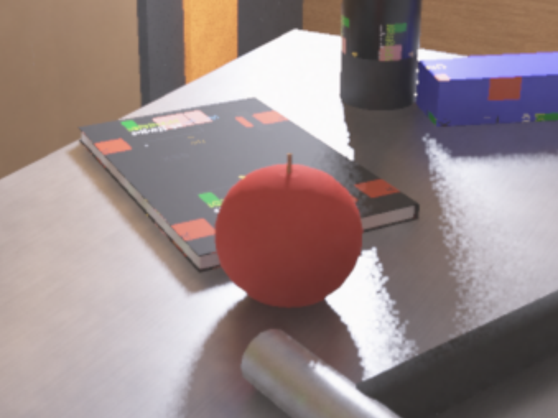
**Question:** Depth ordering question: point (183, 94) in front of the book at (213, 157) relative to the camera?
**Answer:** no

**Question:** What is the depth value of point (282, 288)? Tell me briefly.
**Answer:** 47.2 centimetres from the camera.

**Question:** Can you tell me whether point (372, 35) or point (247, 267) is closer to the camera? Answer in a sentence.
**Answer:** I'd say point (247, 267).

